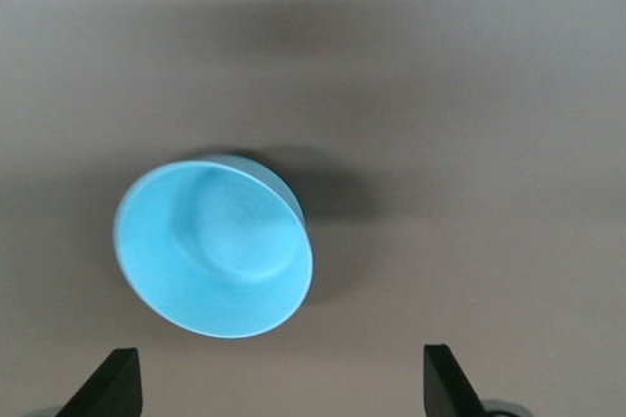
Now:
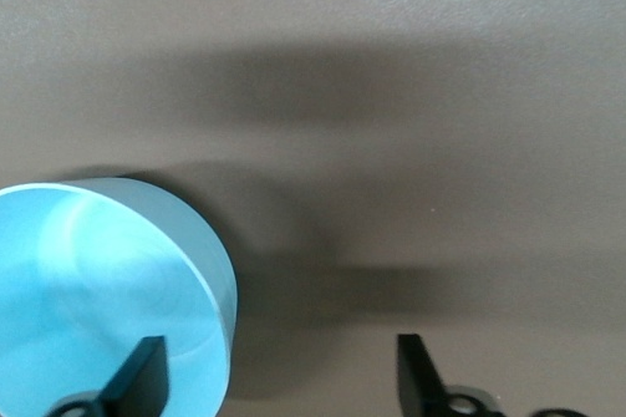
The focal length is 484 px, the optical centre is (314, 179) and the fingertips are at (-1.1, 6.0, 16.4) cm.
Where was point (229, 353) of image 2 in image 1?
[311, 252]
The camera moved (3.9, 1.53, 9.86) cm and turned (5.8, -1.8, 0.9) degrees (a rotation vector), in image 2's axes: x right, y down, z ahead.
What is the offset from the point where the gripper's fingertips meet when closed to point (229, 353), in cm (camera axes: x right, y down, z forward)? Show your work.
Match in image 1: (311, 252)
Lens distortion: small
Corrected for the turn = (311, 252) rotated by (-5.8, 1.8, -0.9) degrees = (328, 303)
Parallax in x = 328 - 229 = 99 px
Pixels from centre = 328 - 314 = 14 px
Depth = (focal length * move right - pixels from centre * move ahead) / parallax = (484 * 3.9 - 14 * 9.86) / 99 = (1887.6 - 138.04) / 99 = 1749.56 / 99 = 17.7 cm
Right of the camera = (x - centre x) * depth / focal length = (229 - 314) * 17.7 / 484 = -3.1 cm
Down from the camera = (y - centre y) * depth / focal length = (353 - 179) * 17.7 / 484 = 6.4 cm
From the fingertips = (right, down, depth) - fingertips = (-3.1, 6.4, 17.7) - (-1.1, 6.0, 16.4) = (-2.0, 0.4, 1.3) cm
Would the fingertips close on that exact spot? maybe
